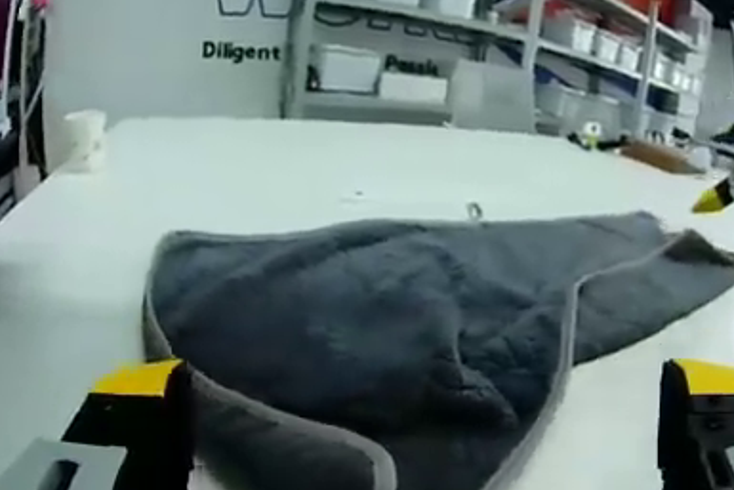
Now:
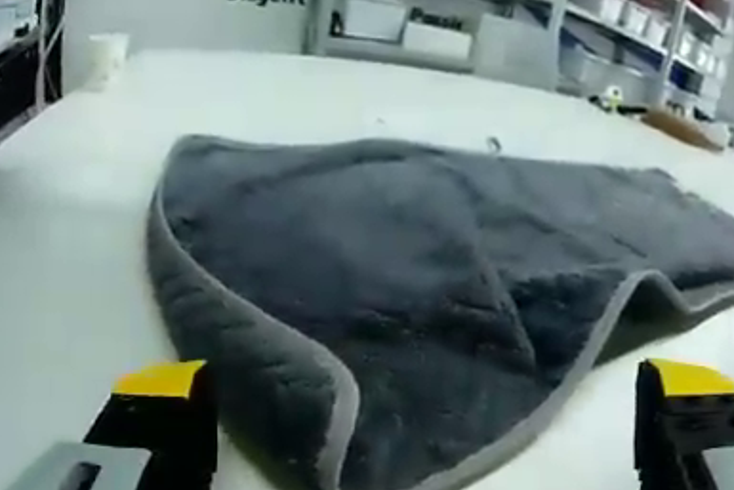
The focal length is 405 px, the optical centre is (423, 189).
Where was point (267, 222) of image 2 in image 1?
[259, 323]
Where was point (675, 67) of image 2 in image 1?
[651, 90]
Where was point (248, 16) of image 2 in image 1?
[224, 74]
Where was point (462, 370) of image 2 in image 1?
[453, 460]
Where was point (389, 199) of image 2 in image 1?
[374, 287]
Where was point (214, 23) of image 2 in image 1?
[191, 84]
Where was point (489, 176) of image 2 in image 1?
[471, 250]
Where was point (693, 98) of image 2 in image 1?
[671, 118]
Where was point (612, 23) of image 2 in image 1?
[585, 54]
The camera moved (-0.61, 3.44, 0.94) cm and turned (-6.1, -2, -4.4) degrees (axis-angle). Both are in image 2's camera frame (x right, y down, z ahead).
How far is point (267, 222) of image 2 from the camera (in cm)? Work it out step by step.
Same point in image 1: (259, 323)
Lens distortion: too large to triangulate
Estimated depth ≈ 24.9 cm
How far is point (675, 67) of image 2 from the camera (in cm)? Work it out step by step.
Same point in image 1: (651, 90)
Lens distortion: too large to triangulate
Estimated depth ≈ 368.9 cm
